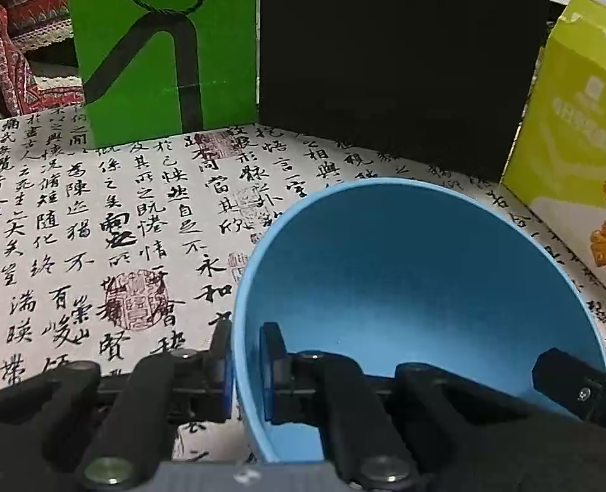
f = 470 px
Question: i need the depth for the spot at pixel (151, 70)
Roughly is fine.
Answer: 41 centimetres

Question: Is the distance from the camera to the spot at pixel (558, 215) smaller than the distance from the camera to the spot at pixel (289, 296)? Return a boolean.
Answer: false

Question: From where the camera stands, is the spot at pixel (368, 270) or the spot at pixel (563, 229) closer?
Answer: the spot at pixel (368, 270)

